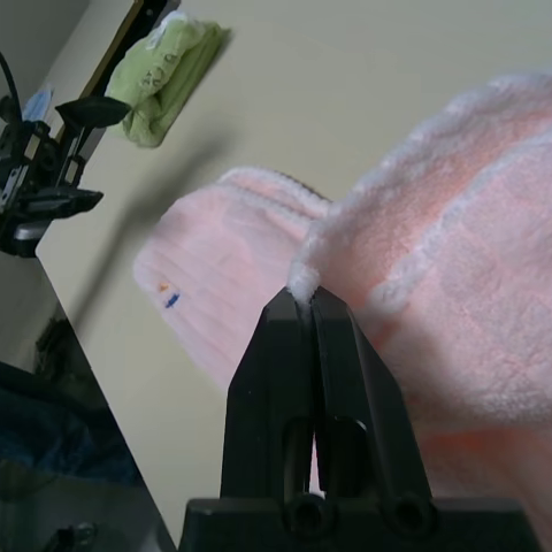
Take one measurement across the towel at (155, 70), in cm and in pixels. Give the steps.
Real size: about 8.8 cm
Opposite edges: (127, 52), (191, 93)
Size in pixels = sqrt((191 - 127)^2 + (93 - 52)^2) = 76 px
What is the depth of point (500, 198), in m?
0.14
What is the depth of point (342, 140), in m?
0.27
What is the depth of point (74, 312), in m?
0.49
